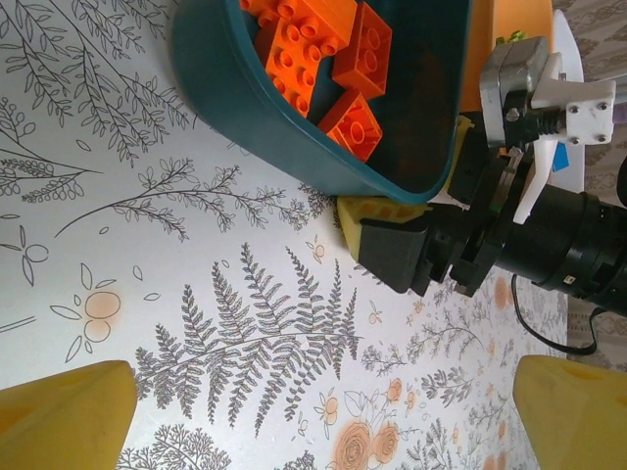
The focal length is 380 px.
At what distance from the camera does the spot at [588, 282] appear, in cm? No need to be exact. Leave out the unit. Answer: 21
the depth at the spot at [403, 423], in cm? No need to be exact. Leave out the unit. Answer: 30
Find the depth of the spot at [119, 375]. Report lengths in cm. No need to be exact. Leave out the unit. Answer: 9
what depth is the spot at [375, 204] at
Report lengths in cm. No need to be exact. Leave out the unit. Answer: 23
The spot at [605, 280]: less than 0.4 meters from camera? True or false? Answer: True.
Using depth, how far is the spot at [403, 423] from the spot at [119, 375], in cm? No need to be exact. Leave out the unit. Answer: 27
